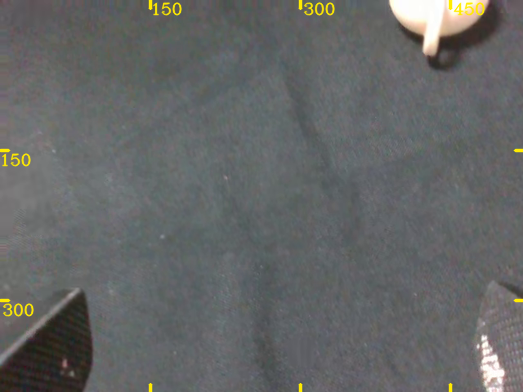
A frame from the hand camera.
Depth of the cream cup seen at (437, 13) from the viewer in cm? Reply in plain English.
The cream cup seen at (437, 13) sits 43 cm from the camera.

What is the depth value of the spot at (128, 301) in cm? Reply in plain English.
Relative to the camera, the spot at (128, 301) sits at a depth of 38 cm.

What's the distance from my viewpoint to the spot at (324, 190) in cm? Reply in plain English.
The spot at (324, 190) lies at roughly 40 cm from the camera.

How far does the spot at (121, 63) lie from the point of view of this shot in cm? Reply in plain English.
Relative to the camera, the spot at (121, 63) sits at a depth of 51 cm.

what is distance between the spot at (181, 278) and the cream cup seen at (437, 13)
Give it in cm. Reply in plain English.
The distance of the spot at (181, 278) from the cream cup seen at (437, 13) is about 31 cm.

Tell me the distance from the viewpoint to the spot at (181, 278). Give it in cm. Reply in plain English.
The distance from the camera to the spot at (181, 278) is 38 cm.

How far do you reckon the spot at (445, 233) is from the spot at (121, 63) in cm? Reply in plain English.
A string stretched from the spot at (445, 233) to the spot at (121, 63) would measure 35 cm.

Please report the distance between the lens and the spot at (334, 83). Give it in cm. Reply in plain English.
From the look of it, the spot at (334, 83) is 46 cm from the camera.

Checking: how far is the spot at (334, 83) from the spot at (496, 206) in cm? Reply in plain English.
The spot at (334, 83) and the spot at (496, 206) sit about 18 cm from each other.

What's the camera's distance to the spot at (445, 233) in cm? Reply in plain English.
The spot at (445, 233) appears at a camera distance of 37 cm.

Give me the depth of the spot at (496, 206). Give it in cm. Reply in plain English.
From the lens, the spot at (496, 206) is about 38 cm away.

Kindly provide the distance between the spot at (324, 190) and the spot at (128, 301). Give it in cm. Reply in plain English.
distance from the spot at (324, 190) to the spot at (128, 301) is roughly 18 cm

